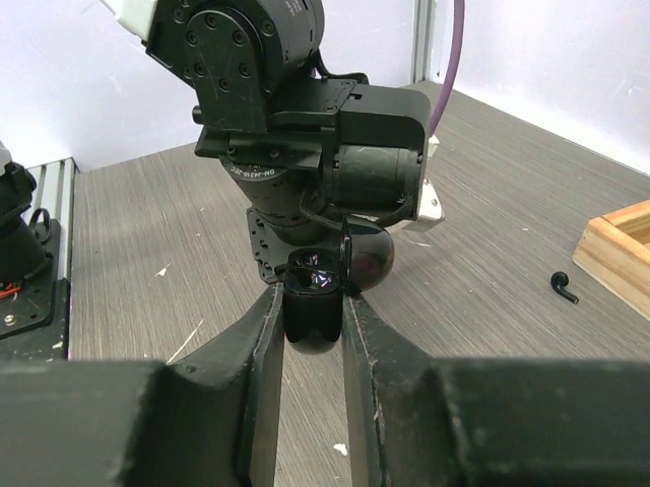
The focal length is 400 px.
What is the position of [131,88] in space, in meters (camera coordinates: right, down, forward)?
(-0.320, -0.271, 0.672)

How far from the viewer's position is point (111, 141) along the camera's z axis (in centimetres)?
70.7

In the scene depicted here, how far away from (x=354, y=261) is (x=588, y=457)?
0.339 feet

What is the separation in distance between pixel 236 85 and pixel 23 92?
0.624 meters

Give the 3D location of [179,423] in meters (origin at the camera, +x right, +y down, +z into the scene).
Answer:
(-0.016, 0.021, 0.046)

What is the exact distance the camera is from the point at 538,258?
1.364 feet

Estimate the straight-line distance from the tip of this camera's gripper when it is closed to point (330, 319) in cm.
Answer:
1.7

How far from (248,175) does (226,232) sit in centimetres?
27.5

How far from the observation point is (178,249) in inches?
18.81

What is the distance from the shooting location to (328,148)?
21.5cm

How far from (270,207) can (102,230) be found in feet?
1.205

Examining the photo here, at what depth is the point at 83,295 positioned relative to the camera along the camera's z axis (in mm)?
429

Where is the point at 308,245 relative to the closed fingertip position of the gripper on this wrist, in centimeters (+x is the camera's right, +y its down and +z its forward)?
(-0.7, -2.0, 16.4)

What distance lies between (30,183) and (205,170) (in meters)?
0.247

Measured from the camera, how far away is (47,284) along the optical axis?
17.10 inches

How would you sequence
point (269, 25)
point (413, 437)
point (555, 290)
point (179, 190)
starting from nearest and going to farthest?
1. point (413, 437)
2. point (269, 25)
3. point (555, 290)
4. point (179, 190)

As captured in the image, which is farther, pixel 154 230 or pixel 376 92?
pixel 154 230

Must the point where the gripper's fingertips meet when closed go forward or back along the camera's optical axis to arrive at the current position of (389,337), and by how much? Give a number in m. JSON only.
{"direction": "back", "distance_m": 0.054}

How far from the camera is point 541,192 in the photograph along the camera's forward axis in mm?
505

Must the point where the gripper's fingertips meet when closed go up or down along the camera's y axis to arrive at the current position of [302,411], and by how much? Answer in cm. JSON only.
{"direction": "down", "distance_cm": 11.0}

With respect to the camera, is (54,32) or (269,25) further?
(54,32)

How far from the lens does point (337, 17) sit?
745 millimetres

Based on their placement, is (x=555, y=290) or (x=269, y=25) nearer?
(x=269, y=25)

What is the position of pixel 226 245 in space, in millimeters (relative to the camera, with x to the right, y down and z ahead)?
(-110, -4, 475)

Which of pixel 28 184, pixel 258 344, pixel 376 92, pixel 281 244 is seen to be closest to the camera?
pixel 258 344

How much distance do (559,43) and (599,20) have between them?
0.200ft

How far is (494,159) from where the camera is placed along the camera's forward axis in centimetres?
57.4
